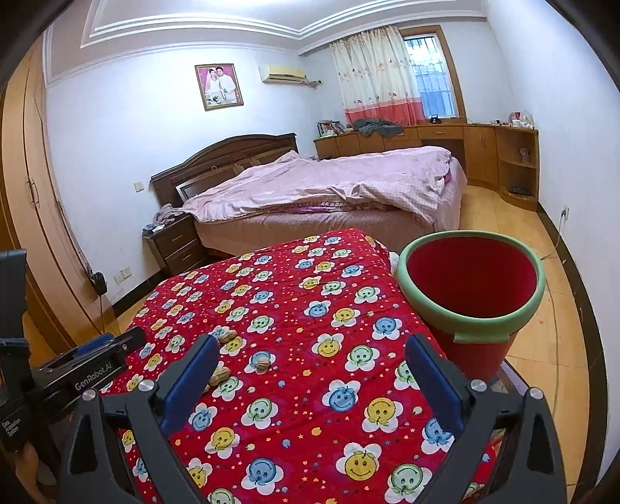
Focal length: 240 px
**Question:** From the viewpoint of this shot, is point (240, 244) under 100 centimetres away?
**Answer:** Nope

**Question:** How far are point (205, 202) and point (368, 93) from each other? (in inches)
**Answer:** About 113.1 inches

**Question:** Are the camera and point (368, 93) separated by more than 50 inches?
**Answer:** Yep

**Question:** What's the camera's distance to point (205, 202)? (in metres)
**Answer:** About 1.948 metres

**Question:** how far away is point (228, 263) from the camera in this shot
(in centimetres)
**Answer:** About 57.3 centimetres

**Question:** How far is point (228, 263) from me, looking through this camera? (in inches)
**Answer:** About 22.5 inches

